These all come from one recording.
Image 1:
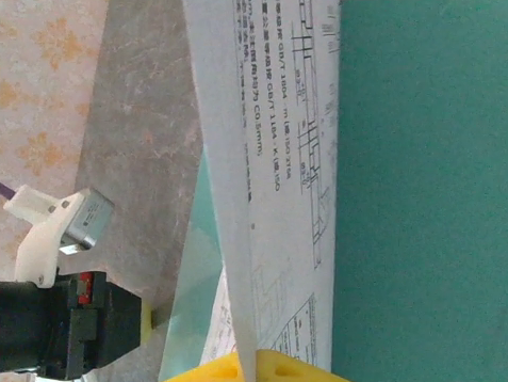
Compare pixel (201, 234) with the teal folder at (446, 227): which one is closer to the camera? teal folder at (446, 227)
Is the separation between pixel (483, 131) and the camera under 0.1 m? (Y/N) N
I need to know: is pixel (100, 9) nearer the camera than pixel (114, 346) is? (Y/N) N
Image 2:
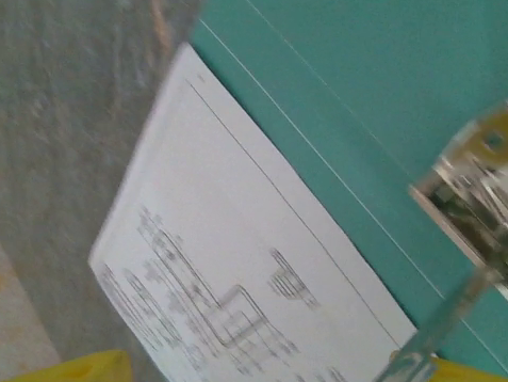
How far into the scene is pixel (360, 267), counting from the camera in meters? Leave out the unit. 0.150
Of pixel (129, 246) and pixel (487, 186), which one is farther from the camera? pixel (129, 246)
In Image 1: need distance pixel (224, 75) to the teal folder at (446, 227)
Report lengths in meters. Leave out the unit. 0.127
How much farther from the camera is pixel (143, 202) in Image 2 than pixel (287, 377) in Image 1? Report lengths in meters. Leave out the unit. 0.171
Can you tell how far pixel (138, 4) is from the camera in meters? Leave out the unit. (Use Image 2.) 0.194
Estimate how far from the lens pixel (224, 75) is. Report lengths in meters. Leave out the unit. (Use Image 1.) 0.063
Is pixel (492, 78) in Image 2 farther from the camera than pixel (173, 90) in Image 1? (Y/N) N
